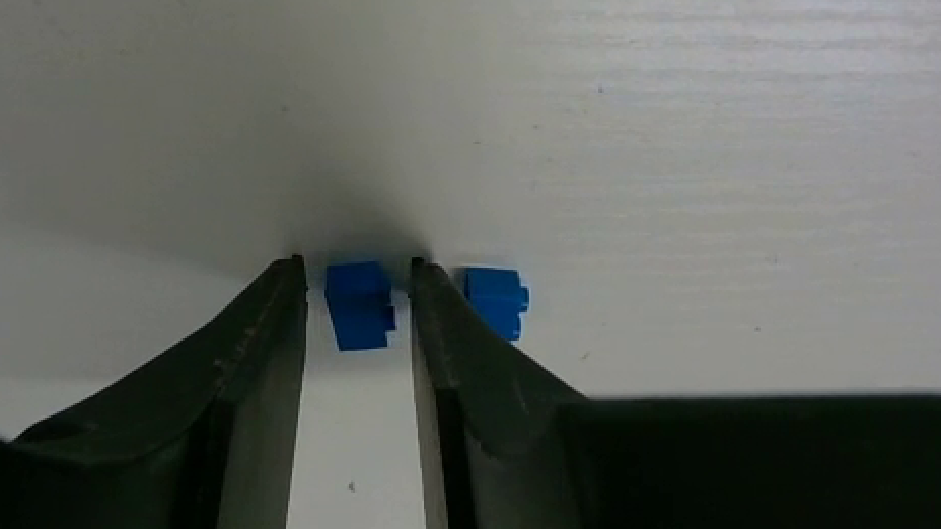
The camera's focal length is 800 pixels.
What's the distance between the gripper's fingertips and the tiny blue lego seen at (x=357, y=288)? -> 0.2 in
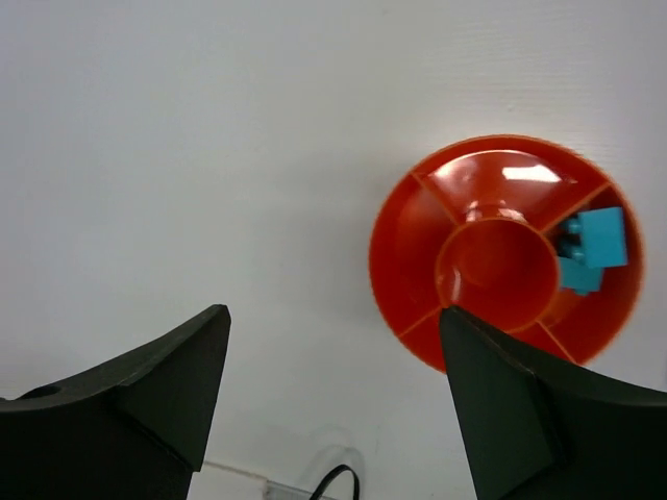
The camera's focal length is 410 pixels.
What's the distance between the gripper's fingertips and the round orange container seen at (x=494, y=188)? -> 7.5 in
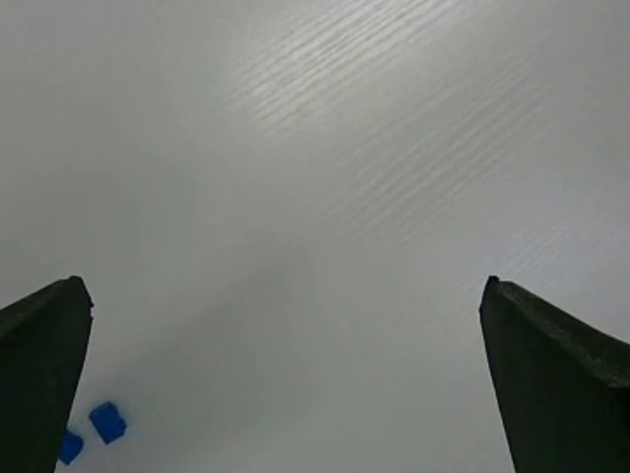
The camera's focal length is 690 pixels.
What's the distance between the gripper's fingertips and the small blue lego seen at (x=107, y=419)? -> 7.9 in
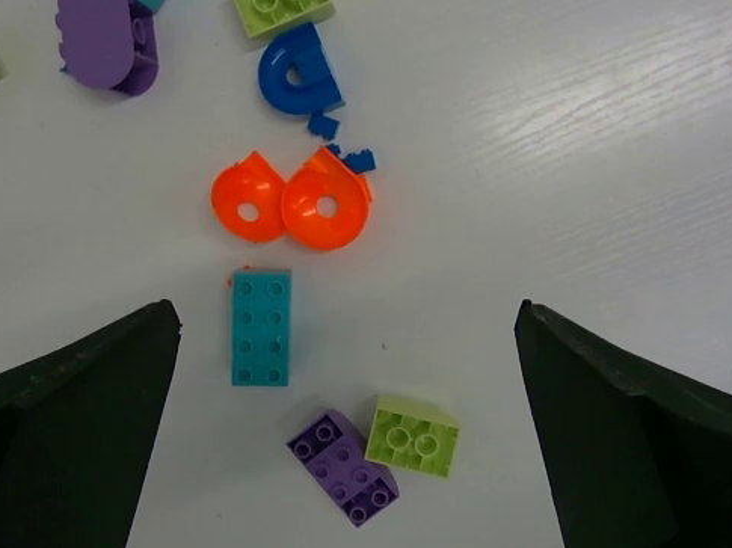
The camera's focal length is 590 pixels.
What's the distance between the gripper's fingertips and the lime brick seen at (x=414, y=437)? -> 7.7 in
